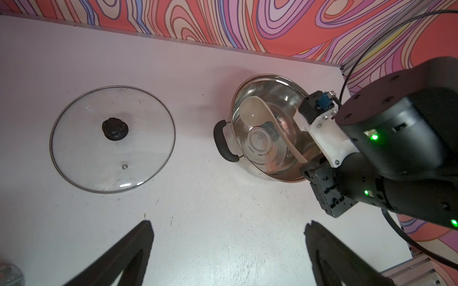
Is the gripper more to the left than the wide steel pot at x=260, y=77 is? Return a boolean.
True
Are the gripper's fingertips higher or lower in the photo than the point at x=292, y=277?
Higher
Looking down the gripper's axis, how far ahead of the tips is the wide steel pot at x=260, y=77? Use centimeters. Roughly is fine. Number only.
36
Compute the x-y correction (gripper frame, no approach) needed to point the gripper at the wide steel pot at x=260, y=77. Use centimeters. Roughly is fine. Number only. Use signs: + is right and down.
[8, -4]
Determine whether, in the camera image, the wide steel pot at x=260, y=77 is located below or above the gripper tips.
Above
